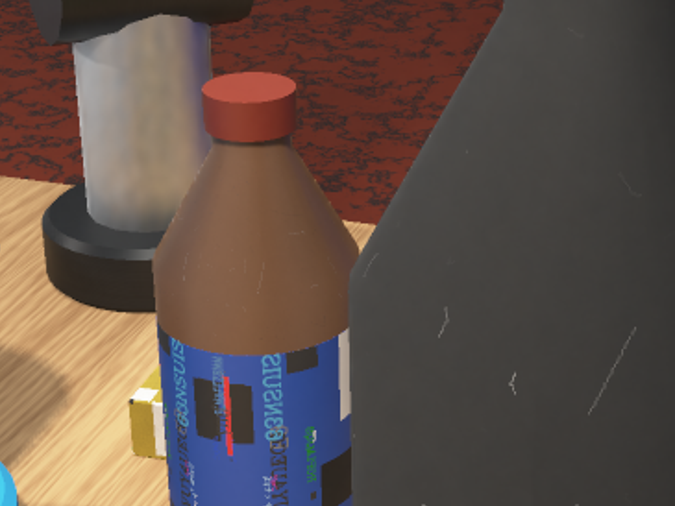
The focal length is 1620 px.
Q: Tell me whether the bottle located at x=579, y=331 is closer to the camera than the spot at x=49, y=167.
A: Yes.
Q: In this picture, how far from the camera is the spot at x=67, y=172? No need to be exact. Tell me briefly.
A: 2842 millimetres from the camera.
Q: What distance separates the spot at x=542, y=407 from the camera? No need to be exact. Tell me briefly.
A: 268 millimetres.
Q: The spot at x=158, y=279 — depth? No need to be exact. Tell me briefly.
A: It's roughly 535 millimetres from the lens.
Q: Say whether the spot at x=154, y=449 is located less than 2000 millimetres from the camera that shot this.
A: Yes.
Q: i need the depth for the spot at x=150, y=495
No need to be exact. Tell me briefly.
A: It's about 663 millimetres away.
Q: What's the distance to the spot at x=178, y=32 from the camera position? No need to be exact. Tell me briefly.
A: It's about 777 millimetres away.
